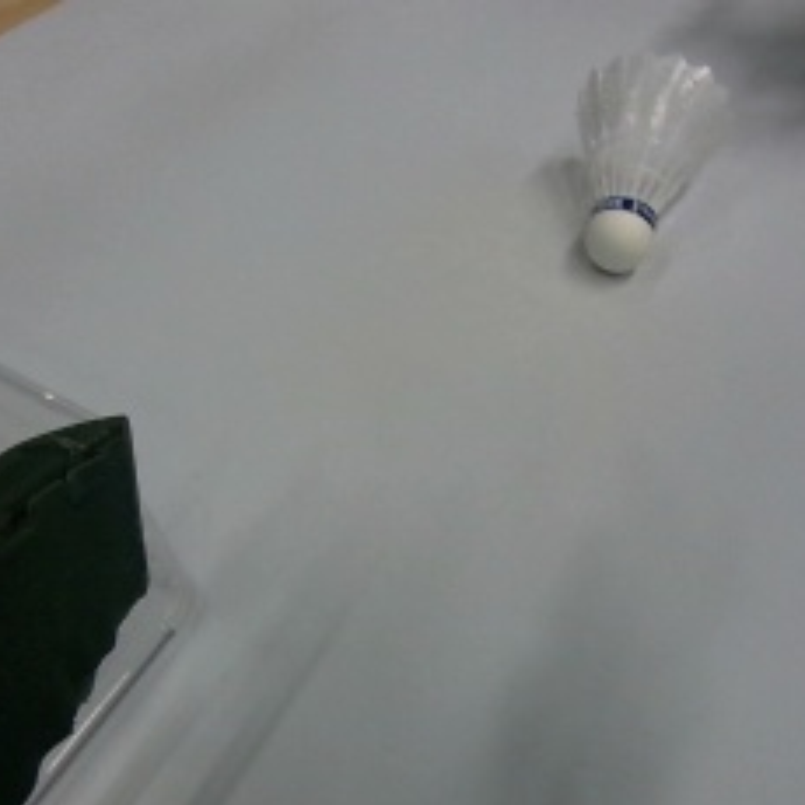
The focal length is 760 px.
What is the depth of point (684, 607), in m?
0.22
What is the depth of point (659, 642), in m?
0.21
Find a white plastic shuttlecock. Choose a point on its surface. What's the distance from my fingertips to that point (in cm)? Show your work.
Where the fingertips would meet: at (513, 464), depth ≈ 11.2 cm
White plastic shuttlecock: at (652, 99), depth ≈ 29.4 cm
Forward = object depth - fingertip depth = 29.4 - 11.2 = 18.2 cm
Right of the fingertips ≈ 7.2 cm
Down from the fingertips ≈ -13.1 cm
Straight-line distance = √(forward² + right² + down²) = √(18.2² + 7.2² + (-13.1)²) = 23.6 cm
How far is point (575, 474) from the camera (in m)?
0.24
